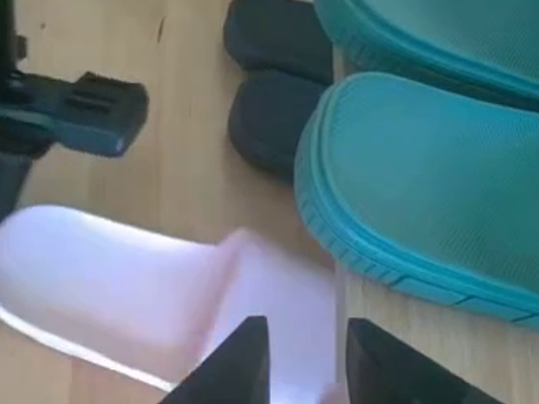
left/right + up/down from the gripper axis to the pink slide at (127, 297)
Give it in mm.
97 millimetres left / 82 millimetres down
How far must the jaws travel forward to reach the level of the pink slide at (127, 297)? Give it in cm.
20 centimetres
